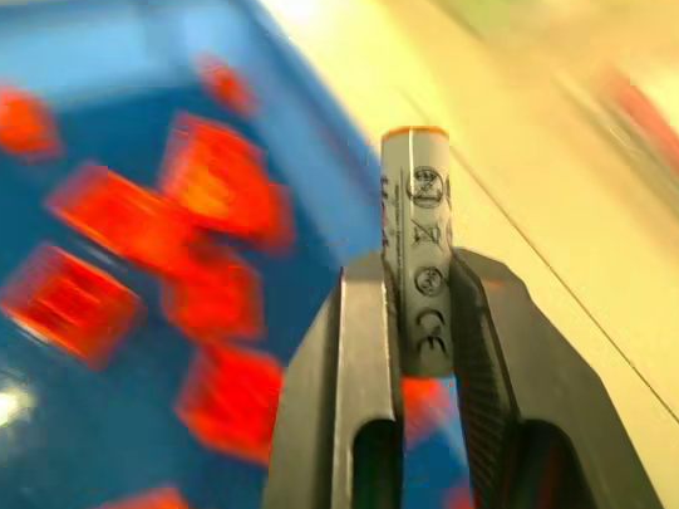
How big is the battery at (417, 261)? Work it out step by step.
Physical size: about 4.8 cm
Opposite edges: (414, 127), (421, 376)
Size in the image = sqrt((421 - 414)^2 + (376 - 127)^2) = 249 px
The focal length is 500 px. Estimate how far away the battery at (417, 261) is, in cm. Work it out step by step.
Distance from the camera = focal length * physical size / size in the image = 500 * 4.8 / 249 = 9.6 cm
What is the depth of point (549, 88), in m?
0.345
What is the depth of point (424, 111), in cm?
30.5
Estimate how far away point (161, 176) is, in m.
0.229
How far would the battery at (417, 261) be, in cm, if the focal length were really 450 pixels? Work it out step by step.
Distance from the camera = focal length * physical size / size in the image = 450 * 4.8 / 249 = 8.7 cm
